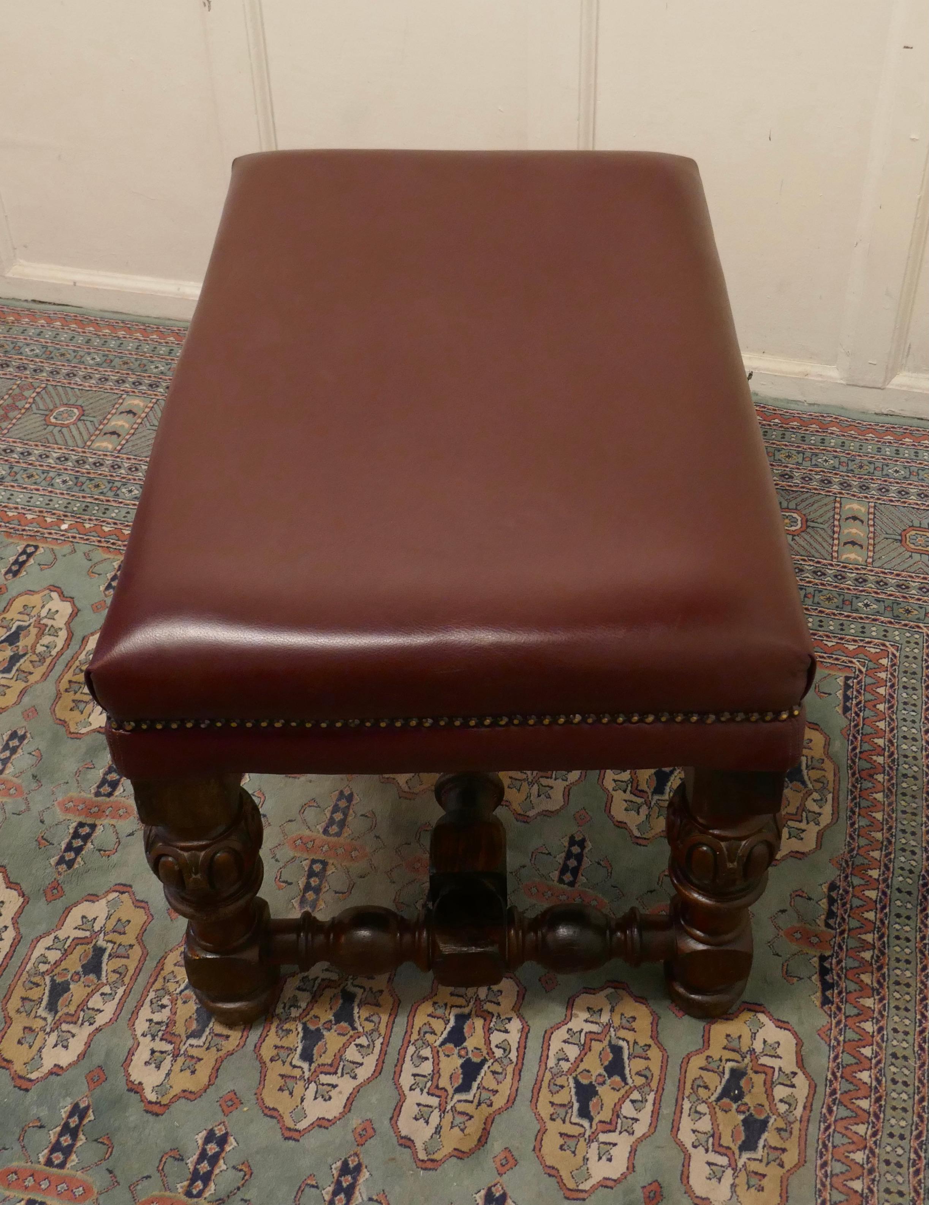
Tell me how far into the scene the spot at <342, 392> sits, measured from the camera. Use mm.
1329 millimetres.
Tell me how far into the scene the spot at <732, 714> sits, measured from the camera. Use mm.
1230 millimetres.
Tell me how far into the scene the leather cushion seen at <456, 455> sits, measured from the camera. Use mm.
1284 millimetres.
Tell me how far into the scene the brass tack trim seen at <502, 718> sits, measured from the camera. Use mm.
1237 millimetres.
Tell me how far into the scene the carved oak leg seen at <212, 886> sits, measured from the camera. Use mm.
1337 millimetres.
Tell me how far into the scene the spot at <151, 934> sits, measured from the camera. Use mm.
1514 millimetres.
